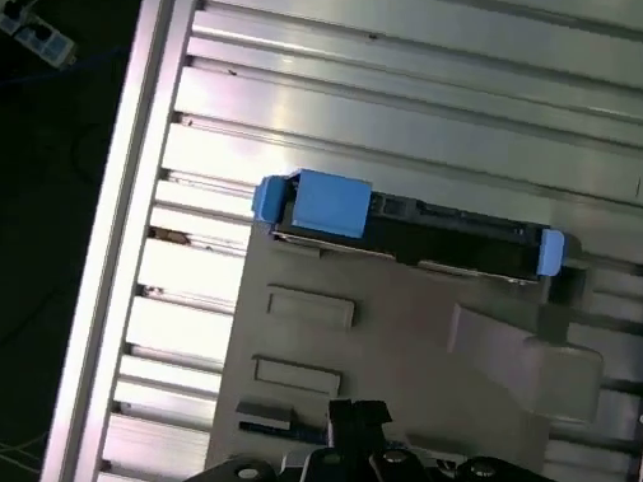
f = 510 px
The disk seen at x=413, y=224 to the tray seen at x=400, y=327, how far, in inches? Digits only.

6.2

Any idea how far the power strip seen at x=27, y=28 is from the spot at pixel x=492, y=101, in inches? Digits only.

45.9

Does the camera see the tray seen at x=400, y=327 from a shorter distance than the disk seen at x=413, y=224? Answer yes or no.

no

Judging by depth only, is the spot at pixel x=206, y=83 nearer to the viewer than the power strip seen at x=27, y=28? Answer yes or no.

yes

